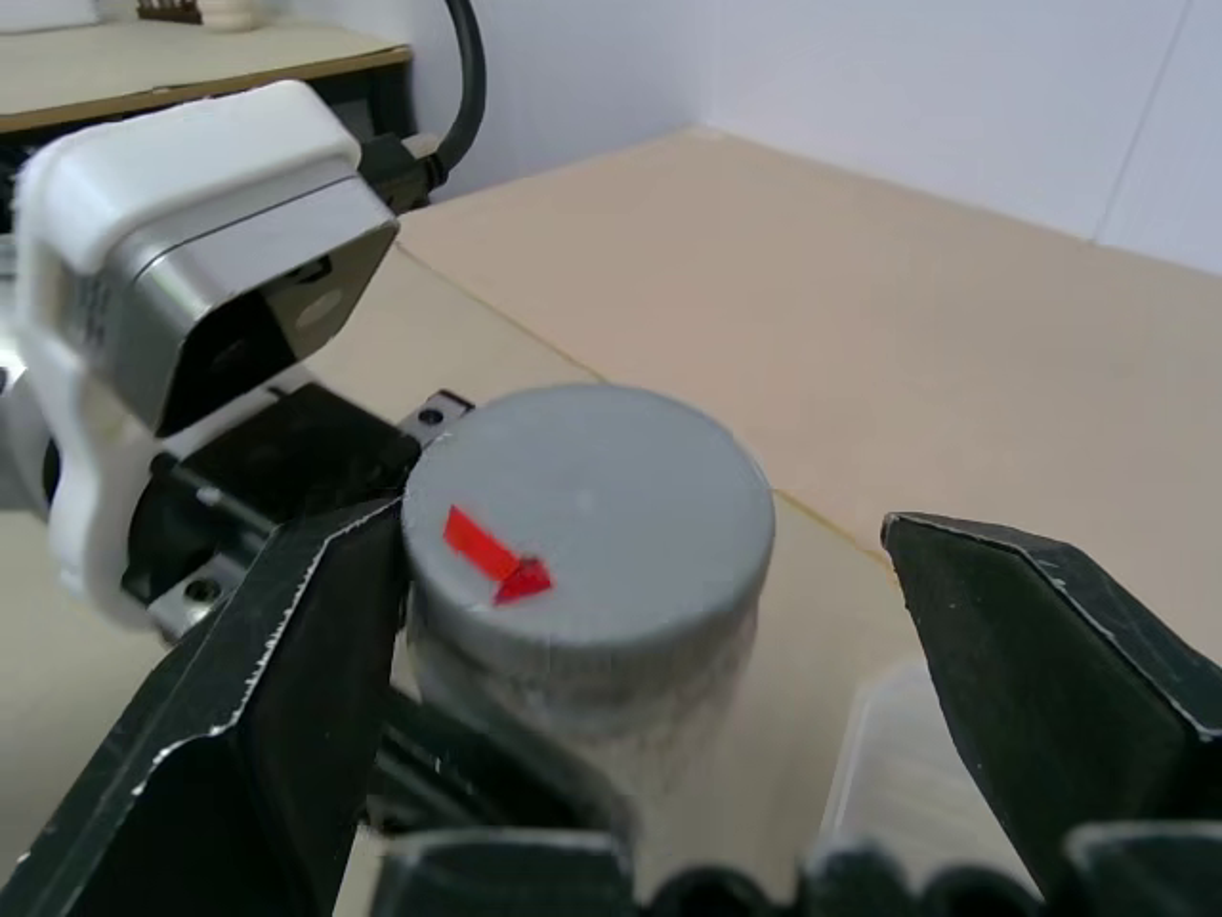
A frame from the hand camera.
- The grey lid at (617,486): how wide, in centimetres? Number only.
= 4.5
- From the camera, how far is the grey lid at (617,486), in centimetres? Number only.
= 9.7
